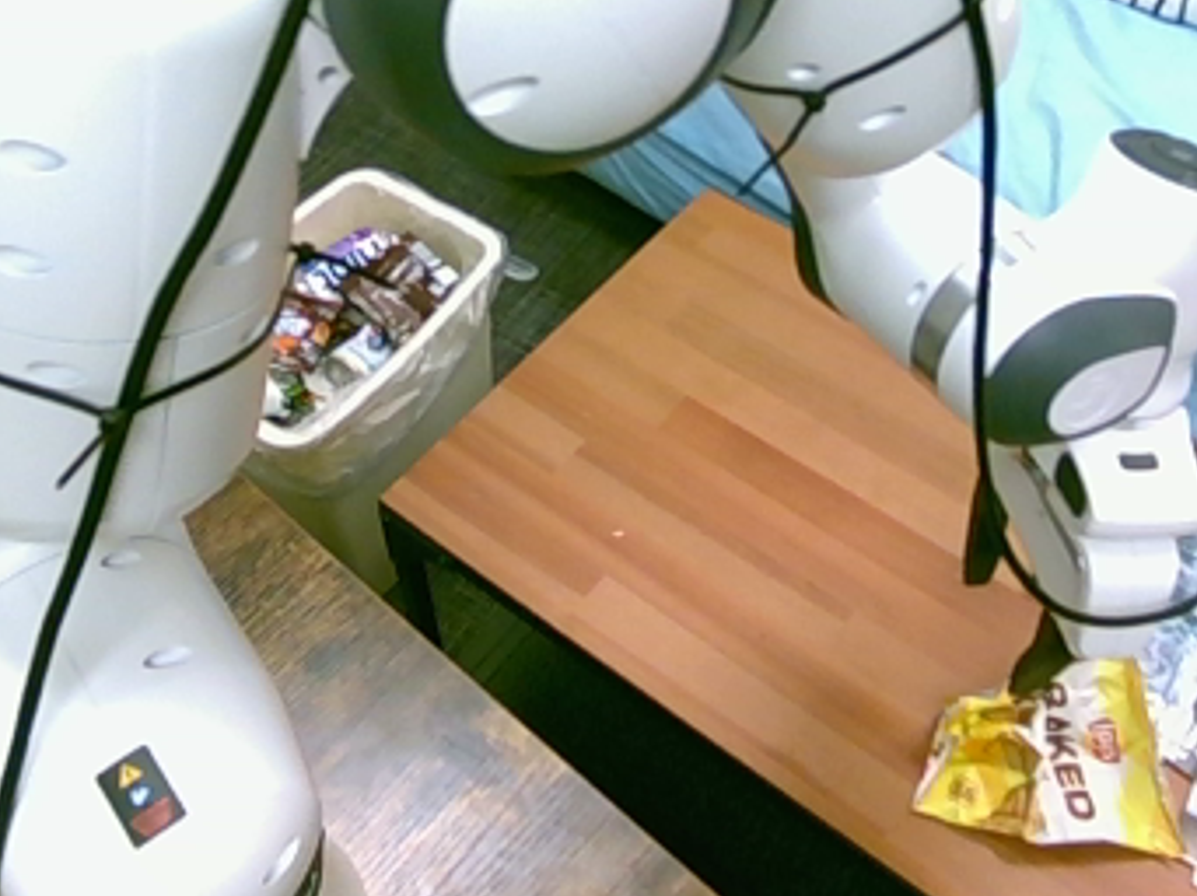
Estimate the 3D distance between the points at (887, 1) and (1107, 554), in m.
0.367
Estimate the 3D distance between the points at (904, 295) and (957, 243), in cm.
3.4
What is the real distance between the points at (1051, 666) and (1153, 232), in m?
0.294
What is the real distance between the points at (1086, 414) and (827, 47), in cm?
28.2
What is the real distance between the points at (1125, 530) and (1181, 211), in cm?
16.6
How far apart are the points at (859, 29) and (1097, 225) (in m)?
0.237
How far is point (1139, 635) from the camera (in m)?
0.696
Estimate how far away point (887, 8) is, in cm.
42.9
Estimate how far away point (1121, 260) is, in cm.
61.2
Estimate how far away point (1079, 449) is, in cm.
67.9
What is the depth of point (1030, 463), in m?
0.762
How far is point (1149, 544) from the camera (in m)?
0.676
